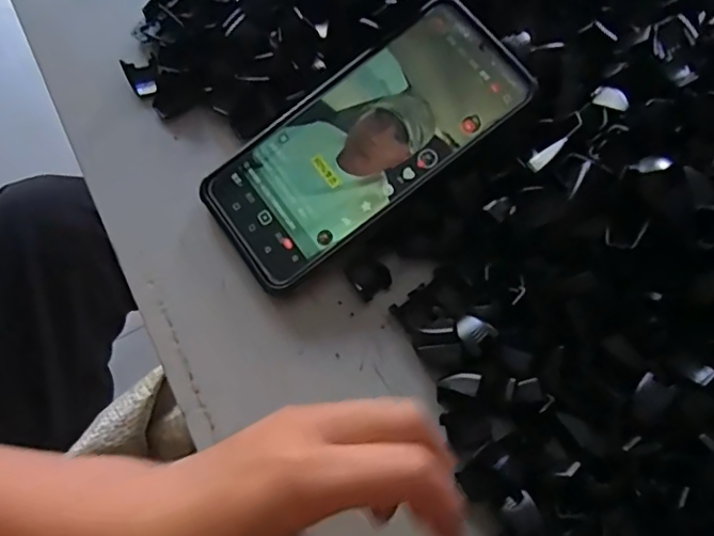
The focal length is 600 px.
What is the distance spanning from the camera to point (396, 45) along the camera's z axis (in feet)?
1.054

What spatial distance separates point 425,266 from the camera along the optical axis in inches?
12.41

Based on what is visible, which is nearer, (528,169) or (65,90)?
(528,169)

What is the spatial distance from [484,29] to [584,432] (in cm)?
20.7

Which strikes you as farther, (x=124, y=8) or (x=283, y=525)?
(x=124, y=8)

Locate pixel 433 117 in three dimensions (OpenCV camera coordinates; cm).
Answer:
(3.9, -7.5, 30.7)

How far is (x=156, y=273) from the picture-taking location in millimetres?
315

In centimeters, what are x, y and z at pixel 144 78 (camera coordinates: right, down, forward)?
(-12.3, -10.9, 35.7)

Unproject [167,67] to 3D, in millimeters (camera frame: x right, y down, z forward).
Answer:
(-109, -114, 353)

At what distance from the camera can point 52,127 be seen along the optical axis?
152.9cm

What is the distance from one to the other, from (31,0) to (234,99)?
0.164 metres

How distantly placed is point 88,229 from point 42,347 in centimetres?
10.0

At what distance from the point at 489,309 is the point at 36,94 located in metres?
1.499

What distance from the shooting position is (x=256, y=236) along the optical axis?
1.015ft

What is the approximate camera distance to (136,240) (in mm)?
323

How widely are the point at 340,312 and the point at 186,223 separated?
9.8 centimetres

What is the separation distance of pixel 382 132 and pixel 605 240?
12.1cm

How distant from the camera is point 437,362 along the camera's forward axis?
286mm

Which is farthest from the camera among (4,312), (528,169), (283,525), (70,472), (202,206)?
(4,312)

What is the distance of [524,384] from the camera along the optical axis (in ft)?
0.911

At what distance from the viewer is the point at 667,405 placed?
26.4 cm

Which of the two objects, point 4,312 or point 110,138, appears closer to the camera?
point 110,138

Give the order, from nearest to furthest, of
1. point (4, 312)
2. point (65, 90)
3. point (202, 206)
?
point (202, 206) → point (65, 90) → point (4, 312)
